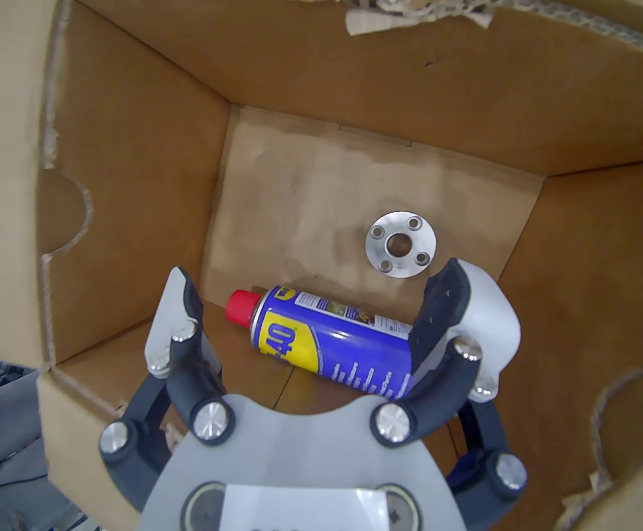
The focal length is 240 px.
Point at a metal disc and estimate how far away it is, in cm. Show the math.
Position in the image: (400, 242)
Endpoints: (365, 244), (436, 244)
Apparent size = 436 - 365 = 71 px
Real size: about 5.5 cm
Depth = focal length * real size / apparent size = 240 * 5.5 / 71 = 18.6 cm
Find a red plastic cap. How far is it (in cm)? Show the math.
Position in the image: (242, 303)
Endpoints: (235, 322), (247, 291)
Apparent size = sqrt((247 - 235)^2 + (322 - 291)^2) = 33 px
Real size: about 3.0 cm
Depth = focal length * real size / apparent size = 240 * 3.0 / 33 = 21.8 cm
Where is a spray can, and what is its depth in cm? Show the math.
Position in the image: (360, 349)
Endpoints: (310, 370), (333, 301)
Apparent size = sqrt((333 - 310)^2 + (370 - 301)^2) = 73 px
Real size: about 5.9 cm
Depth = focal length * real size / apparent size = 240 * 5.9 / 73 = 19.4 cm
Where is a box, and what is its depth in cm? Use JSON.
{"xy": [237, 143], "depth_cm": 23.5}
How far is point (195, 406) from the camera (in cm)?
6.2
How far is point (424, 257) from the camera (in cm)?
19.6
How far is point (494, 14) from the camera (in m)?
0.062
